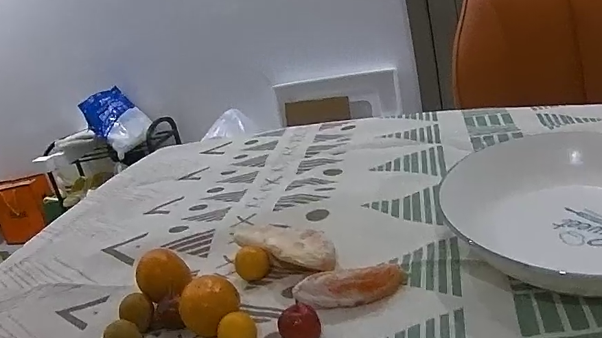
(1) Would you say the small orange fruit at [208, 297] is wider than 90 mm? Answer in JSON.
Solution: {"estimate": false}
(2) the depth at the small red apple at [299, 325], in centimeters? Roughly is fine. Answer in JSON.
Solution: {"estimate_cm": 28}
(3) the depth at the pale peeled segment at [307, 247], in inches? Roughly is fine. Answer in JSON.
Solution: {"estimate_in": 13}
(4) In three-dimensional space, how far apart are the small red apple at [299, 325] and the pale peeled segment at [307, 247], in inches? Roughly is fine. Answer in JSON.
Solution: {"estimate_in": 3}
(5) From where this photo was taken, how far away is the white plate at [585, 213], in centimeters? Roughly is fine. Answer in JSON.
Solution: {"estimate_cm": 33}
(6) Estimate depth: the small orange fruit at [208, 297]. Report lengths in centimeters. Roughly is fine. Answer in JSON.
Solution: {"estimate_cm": 30}
